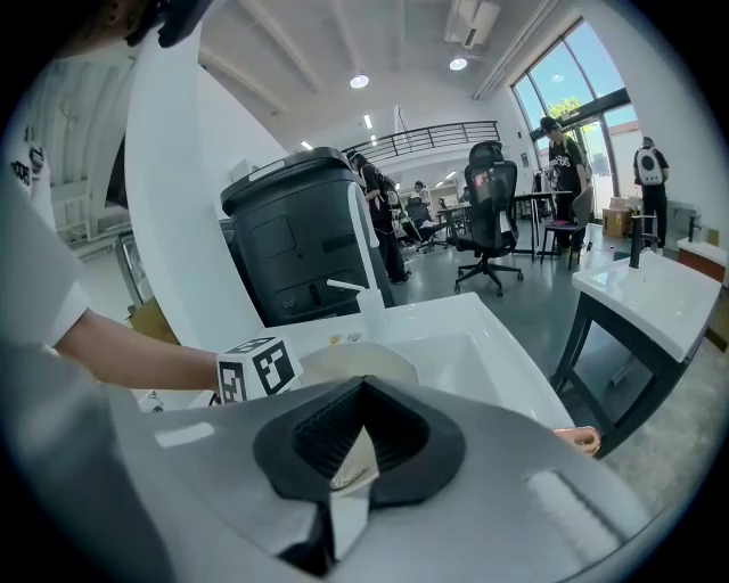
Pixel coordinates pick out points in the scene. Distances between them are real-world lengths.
Euclidean pixel (473,285)–pixel (231,179)	2.66 meters.
Euclidean pixel (409,185)–pixel (491,264)	4.37 meters.
Euclidean pixel (472,182)–pixel (494,379)	1.26 meters.
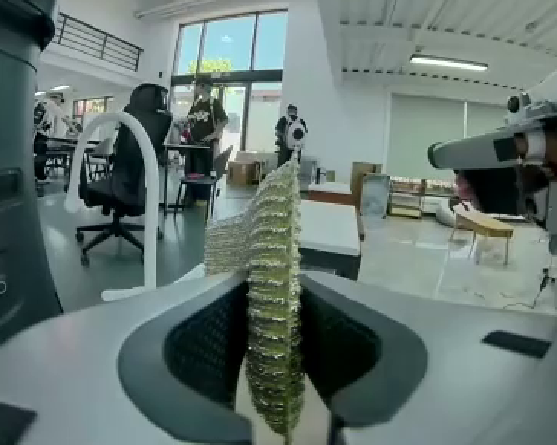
Euclidean pixel (123,16)–pixel (286,68)	4.59 meters.
Euclidean pixel (378,175)–pixel (87,51)	6.83 meters.
Euclidean pixel (349,208)–pixel (135,101)	1.40 meters.
